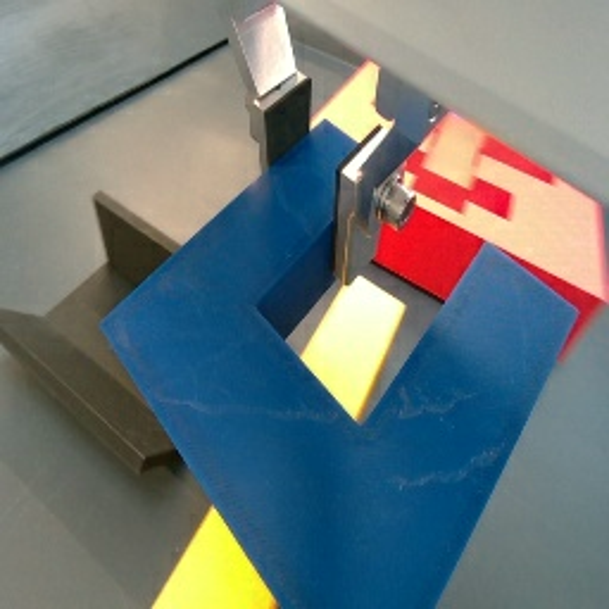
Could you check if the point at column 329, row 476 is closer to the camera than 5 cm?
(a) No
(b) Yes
a

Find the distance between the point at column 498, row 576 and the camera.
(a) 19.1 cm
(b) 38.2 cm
a

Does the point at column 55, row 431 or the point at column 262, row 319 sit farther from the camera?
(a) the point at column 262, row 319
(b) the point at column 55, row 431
b

